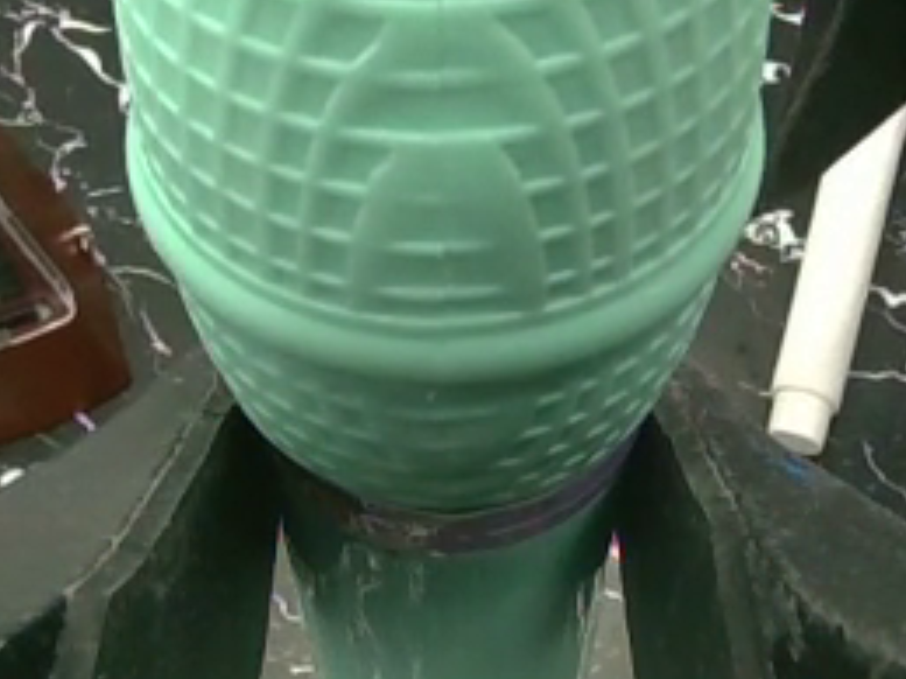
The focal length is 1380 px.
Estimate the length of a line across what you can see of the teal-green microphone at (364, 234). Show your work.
Actual size ≈ 4.0 cm
Opposite edges: (148, 234), (736, 234)
Size in the image = 736 − 148 = 588 px
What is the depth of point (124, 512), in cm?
8.9
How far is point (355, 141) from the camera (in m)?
0.076
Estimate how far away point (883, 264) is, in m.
0.668
